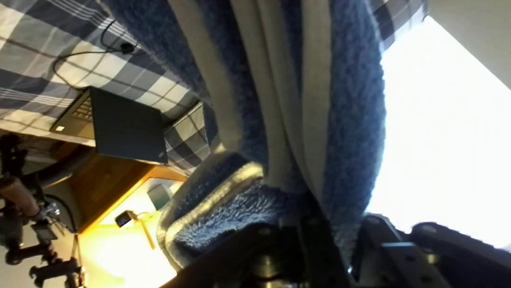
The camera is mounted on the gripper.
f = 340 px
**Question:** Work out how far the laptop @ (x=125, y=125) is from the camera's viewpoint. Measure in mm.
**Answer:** 1215 millimetres.

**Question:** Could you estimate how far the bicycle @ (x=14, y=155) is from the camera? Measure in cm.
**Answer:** 122.7 centimetres.

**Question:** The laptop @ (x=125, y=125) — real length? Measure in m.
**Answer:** 0.368 metres.

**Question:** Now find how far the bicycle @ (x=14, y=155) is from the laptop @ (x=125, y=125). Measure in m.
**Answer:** 0.418 metres.

